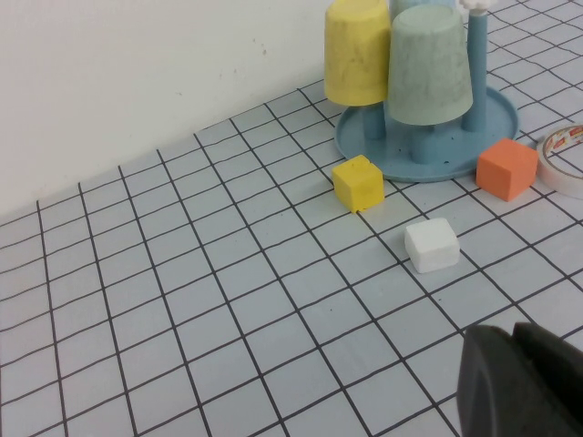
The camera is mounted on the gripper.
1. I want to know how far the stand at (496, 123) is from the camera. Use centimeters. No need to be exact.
59 cm
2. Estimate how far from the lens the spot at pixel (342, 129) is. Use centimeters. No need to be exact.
63 cm
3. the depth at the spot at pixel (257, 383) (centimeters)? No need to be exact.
41 cm
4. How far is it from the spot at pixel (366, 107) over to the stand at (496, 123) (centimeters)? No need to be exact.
14 cm
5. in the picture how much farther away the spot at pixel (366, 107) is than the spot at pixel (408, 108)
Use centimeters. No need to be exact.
8 cm
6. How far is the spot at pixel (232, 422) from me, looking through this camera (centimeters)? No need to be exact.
39 cm
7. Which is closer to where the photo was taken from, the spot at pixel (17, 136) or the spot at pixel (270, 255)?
the spot at pixel (270, 255)
